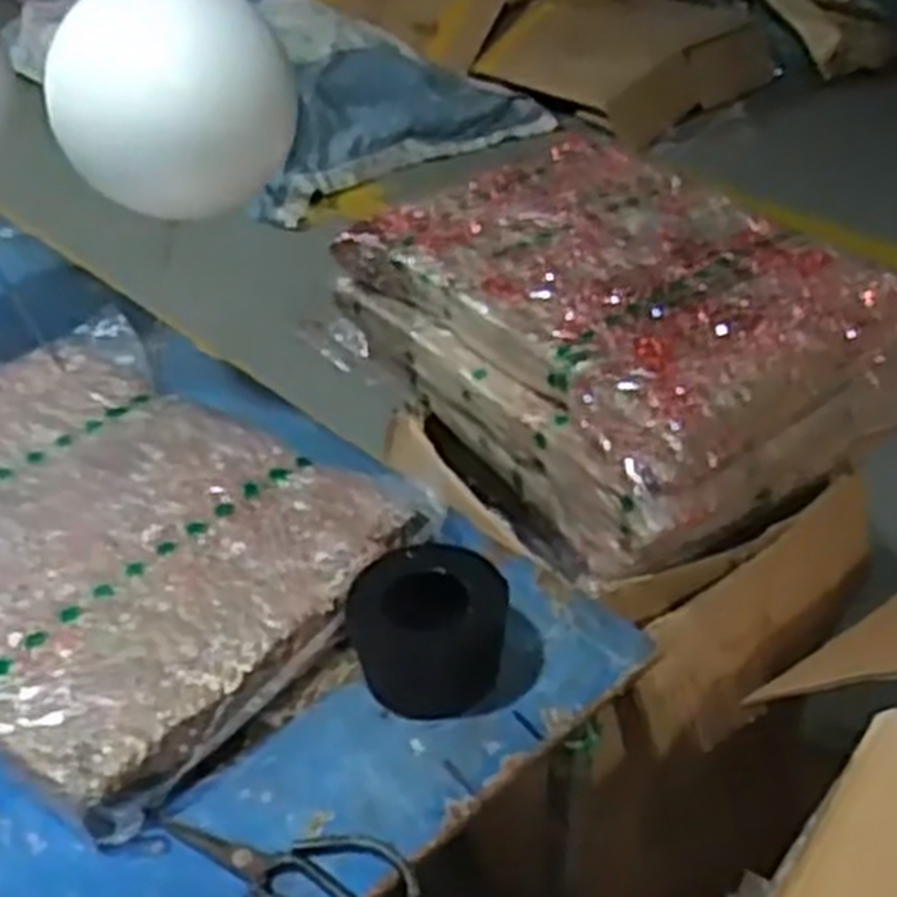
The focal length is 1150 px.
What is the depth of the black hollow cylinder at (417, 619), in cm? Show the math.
Opposite edges: (428, 541), (428, 719)
Real size ~ 13.1 cm
Size in the image = 719 - 541 = 178 px
Distance from the camera = focal length * real size / size in the image = 1150 * 13.1 / 178 = 84.6 cm
